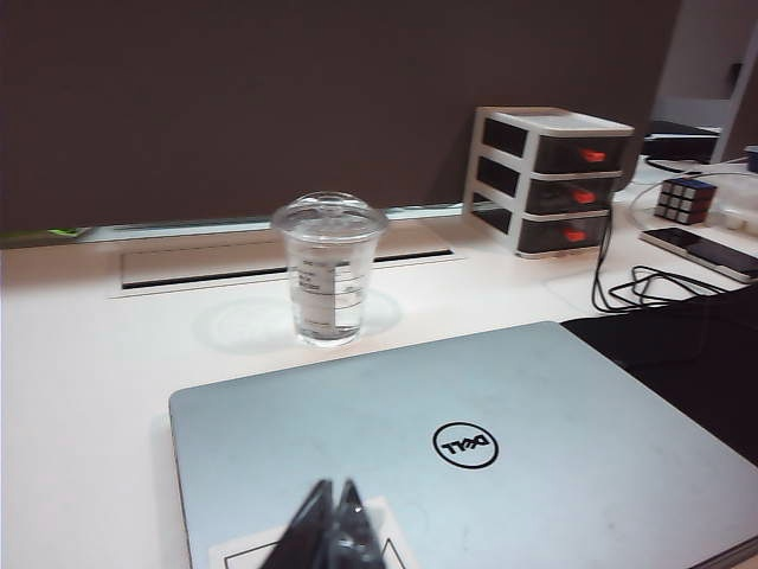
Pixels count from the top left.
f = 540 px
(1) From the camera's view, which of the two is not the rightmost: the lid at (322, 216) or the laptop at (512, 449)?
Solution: The lid
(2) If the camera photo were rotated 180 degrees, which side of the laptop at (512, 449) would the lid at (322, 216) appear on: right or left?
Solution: Right
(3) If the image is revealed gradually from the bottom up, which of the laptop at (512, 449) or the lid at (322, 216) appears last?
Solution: The lid
